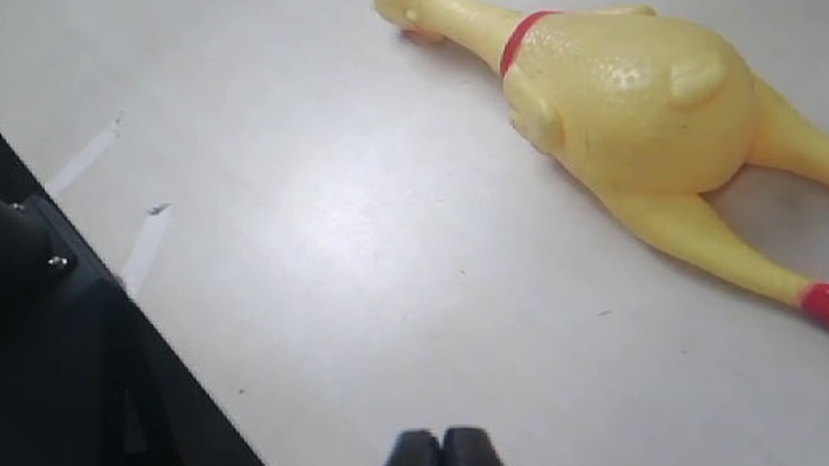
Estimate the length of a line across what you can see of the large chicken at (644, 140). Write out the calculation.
Actual size ≈ 8.8 cm
Edge pixels: (599, 199), (724, 40)
Size in pixels = √((724 - 599)² + (199 - 40)²) = 202 px
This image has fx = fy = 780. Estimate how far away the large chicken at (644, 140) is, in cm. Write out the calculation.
Distance = focal length · actual size / size in pixels = 780 · 8.8 / 202 = 34.0 cm
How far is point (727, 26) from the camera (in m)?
0.42
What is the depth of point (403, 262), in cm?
42.8
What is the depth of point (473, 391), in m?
0.38
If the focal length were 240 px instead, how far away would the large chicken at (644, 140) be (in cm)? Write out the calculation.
Distance = focal length · actual size / size in pixels = 240 · 8.8 / 202 = 10.5 cm
